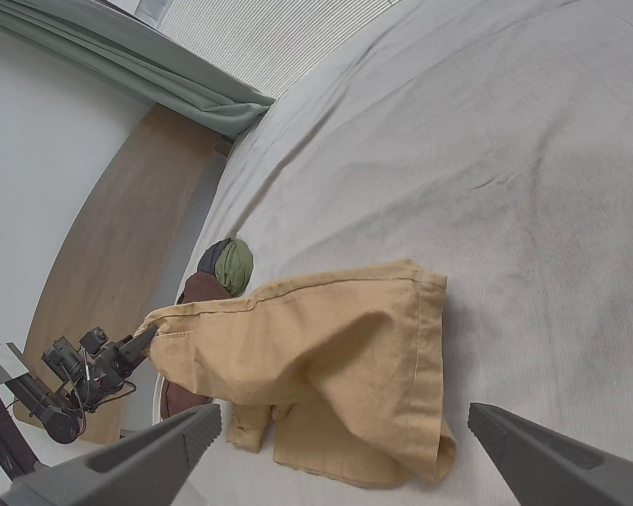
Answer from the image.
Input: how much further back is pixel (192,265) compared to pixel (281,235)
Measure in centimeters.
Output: 43.7
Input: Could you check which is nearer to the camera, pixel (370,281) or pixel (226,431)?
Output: pixel (370,281)
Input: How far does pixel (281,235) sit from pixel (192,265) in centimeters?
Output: 59.4
